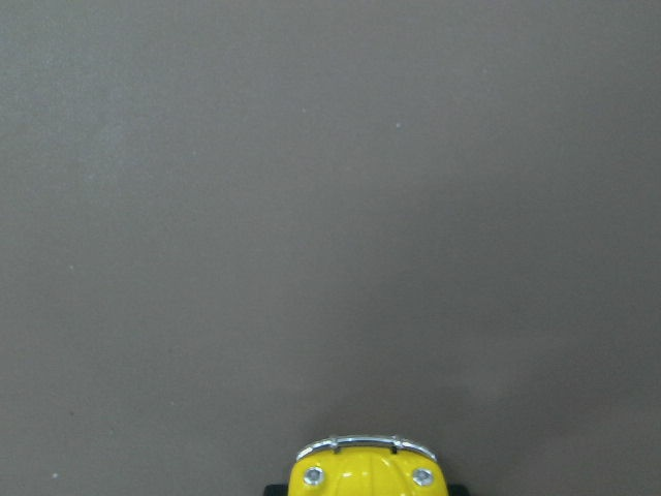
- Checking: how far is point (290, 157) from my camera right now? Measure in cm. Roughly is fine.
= 18
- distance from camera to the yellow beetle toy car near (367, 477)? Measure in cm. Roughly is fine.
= 13
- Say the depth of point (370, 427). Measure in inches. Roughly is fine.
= 6
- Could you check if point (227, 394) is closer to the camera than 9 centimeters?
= No.
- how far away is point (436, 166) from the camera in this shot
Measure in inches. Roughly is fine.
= 7
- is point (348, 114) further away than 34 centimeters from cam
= No.
